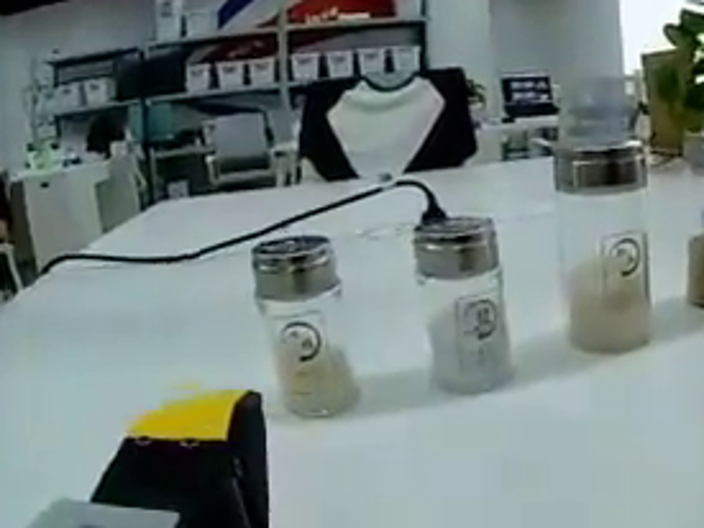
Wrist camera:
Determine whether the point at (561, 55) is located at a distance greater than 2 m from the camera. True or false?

true

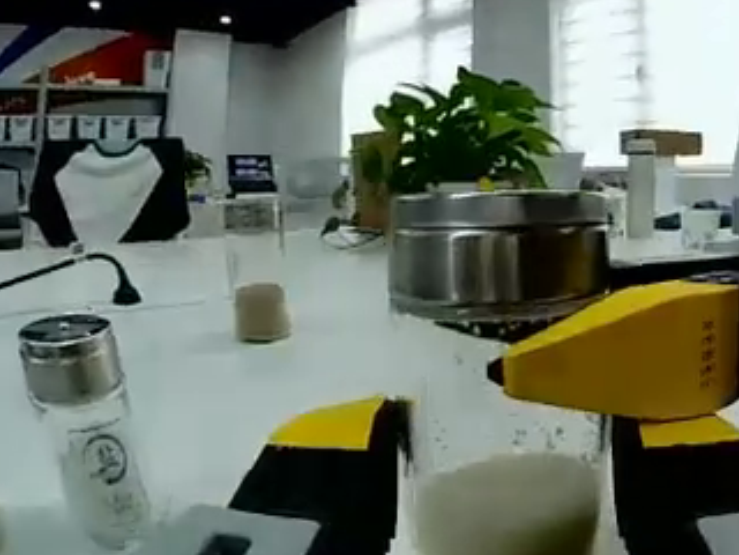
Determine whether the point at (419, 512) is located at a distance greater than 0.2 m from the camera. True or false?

false

